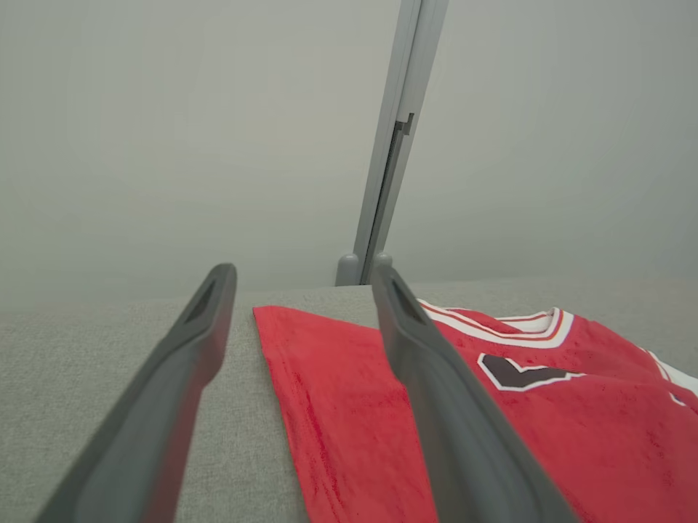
Operator: Would you say pixel (678, 285) or pixel (34, 331) is farther from the camera?
Robot: Pixel (678, 285), it's more distant.
Operator: Measure how far pixel (550, 310) and pixel (34, 331) are from each other. Report lengths in centimeters.
Robot: Roughly 47.9 cm in a straight line.
Operator: What's the camera-distance offset of pixel (361, 160) beyond pixel (396, 473)? Report lengths in centimeters.
Robot: I'd say 40.1 cm.
Operator: Tell which is farther away: pixel (550, 310) or pixel (243, 38).
Robot: Pixel (243, 38) is more distant.
